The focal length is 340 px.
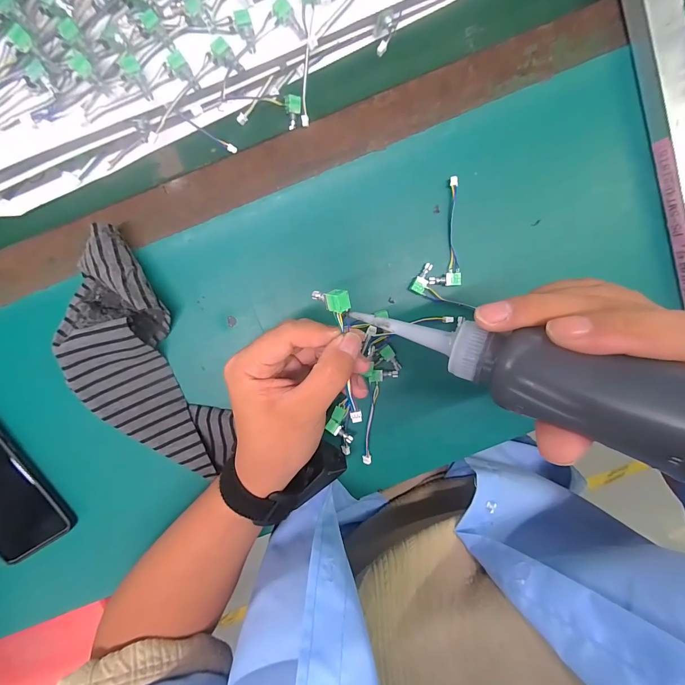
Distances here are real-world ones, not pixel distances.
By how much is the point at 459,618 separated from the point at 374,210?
0.355 meters

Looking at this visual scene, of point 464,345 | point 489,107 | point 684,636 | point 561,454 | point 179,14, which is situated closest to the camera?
point 561,454

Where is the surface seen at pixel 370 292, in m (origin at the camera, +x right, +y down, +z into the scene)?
(0.027, -0.047, 0.319)

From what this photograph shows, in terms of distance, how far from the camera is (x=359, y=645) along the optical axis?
202 mm

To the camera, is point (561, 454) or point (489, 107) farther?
point (489, 107)

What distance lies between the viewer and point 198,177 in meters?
0.299

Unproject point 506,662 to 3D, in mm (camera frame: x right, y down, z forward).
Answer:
(118, 229, 242)

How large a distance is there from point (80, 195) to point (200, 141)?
0.414 feet

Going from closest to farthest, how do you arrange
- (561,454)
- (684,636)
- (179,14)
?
(561,454) < (684,636) < (179,14)

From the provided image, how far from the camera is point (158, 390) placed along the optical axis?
1.057 feet

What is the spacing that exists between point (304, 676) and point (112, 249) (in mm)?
328

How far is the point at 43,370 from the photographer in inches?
13.39

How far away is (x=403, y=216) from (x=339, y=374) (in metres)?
0.178

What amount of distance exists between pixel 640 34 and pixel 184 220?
423 millimetres

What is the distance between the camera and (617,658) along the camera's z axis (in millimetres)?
200

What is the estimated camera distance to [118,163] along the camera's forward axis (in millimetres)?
309

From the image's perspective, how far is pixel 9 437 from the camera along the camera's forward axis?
32.3cm

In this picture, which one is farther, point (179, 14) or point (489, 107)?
point (489, 107)

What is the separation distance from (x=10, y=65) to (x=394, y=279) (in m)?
0.333

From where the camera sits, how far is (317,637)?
21.0 cm

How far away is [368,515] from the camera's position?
1.288 feet

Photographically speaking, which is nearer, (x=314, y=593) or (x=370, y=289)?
(x=314, y=593)

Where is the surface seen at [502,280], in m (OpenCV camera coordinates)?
(0.150, -0.058, 0.315)
